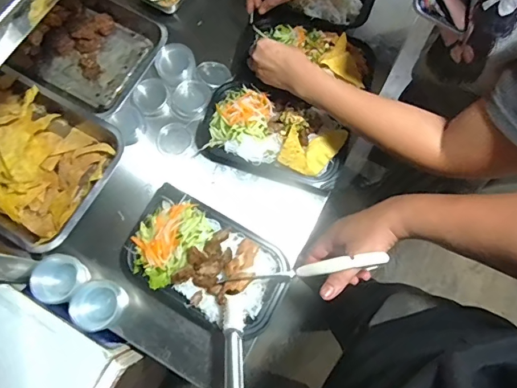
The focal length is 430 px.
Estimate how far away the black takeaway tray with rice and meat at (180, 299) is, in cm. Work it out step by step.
Endpoints: (135, 224), (275, 308)
True size ~ 22.5 cm
Apparent size = sqrt((275 - 135)**2 + (308 - 224)**2) = 163 px
Depth = focal length * true size / apparent size = 430 * 22.5 / 163 = 59.4 cm
